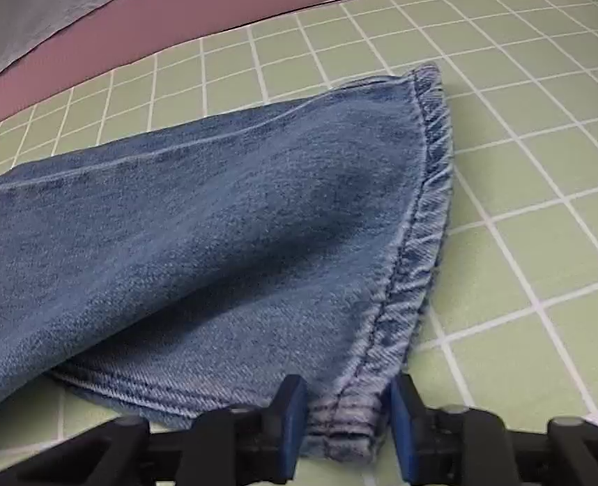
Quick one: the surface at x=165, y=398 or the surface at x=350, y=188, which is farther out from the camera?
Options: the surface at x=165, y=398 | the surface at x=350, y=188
the surface at x=350, y=188
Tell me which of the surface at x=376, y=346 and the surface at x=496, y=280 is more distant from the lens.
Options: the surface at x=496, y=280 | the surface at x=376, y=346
the surface at x=496, y=280
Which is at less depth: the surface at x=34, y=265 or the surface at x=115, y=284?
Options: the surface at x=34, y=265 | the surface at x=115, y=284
the surface at x=115, y=284
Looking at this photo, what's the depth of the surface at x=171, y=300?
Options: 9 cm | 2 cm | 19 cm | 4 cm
19 cm
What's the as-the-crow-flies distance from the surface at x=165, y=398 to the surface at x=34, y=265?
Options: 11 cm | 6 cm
11 cm
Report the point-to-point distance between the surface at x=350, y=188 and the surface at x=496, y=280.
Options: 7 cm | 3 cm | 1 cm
7 cm
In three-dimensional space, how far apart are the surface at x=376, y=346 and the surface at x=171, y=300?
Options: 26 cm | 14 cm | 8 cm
8 cm
